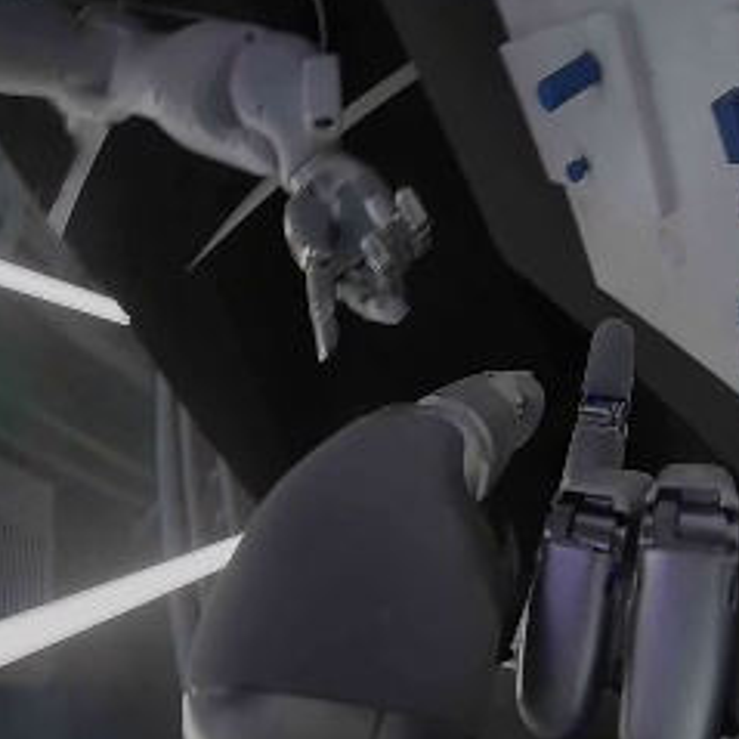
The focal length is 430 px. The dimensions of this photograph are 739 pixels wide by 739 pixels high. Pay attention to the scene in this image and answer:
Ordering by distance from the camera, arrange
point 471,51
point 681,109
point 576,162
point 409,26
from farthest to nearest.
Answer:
point 409,26 > point 471,51 > point 576,162 > point 681,109

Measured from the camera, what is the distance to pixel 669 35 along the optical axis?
15.1cm

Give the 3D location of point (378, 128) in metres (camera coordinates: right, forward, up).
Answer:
(0.004, 1.541, 0.727)

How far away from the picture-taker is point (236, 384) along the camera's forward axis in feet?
4.36

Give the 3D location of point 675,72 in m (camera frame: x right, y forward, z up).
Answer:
(0.145, 0.160, 0.130)

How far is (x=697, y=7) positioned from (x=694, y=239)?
0.436ft

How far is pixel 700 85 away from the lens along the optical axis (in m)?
0.15

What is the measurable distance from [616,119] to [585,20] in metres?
0.05

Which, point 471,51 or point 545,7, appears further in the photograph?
point 471,51

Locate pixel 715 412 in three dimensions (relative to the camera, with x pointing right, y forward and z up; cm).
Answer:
(32.1, 30.5, -2.6)

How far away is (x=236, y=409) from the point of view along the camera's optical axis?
4.409 feet

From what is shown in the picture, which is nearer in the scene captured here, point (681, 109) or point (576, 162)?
point (681, 109)

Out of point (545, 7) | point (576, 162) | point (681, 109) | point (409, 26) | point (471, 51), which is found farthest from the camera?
point (409, 26)

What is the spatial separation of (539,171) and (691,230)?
251 mm

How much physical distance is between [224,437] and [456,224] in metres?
0.88

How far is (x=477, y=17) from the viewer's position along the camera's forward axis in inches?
14.72

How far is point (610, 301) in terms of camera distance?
42.1 centimetres

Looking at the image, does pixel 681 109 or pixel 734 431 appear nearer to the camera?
pixel 681 109

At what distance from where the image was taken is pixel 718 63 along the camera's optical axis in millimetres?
128

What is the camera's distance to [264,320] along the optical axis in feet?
4.13

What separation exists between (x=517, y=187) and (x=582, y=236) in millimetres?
162

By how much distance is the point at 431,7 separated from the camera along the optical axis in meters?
0.47

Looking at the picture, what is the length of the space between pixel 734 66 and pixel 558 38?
14.0 cm
